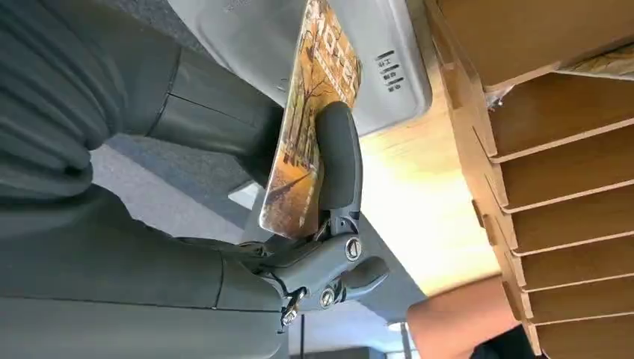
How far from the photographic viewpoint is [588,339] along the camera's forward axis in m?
0.180

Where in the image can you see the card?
(310, 120)

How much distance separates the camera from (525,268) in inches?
6.35

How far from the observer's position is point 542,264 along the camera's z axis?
159 millimetres

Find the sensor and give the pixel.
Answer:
(374, 53)

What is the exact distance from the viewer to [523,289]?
0.158 metres
